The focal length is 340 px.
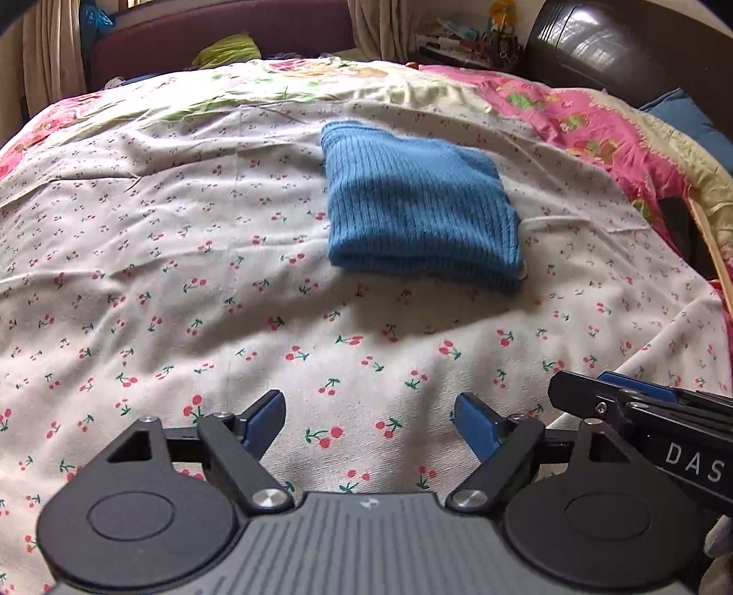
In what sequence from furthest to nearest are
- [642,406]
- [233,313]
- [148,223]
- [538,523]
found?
[148,223]
[233,313]
[642,406]
[538,523]

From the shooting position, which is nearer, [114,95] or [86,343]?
[86,343]

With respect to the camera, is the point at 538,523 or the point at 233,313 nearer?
the point at 538,523

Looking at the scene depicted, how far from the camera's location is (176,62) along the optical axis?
4.345ft

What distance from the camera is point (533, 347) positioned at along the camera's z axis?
8.62 inches

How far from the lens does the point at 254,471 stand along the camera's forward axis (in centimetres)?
7.0

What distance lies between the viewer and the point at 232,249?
0.855 feet

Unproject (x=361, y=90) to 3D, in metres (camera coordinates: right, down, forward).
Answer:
(-0.013, -0.452, 0.574)

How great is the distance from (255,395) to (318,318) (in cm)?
7.6

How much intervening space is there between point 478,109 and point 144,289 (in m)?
0.69

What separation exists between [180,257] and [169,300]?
0.04m

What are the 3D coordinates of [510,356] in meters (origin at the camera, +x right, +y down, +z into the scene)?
(0.094, 0.027, 0.212)

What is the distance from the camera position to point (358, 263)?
25.1cm

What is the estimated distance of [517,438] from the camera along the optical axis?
0.276ft

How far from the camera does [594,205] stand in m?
0.42

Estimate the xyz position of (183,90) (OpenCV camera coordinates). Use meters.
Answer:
(-0.475, -0.582, 0.640)

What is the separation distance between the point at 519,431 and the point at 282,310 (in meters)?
0.19

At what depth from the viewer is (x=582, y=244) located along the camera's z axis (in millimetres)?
329

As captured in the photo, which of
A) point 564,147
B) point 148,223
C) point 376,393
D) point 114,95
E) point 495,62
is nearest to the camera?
point 376,393

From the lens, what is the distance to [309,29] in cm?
143.1

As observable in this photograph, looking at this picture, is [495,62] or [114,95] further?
[495,62]

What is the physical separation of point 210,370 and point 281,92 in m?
0.58

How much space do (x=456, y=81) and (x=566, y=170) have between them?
1.701 ft
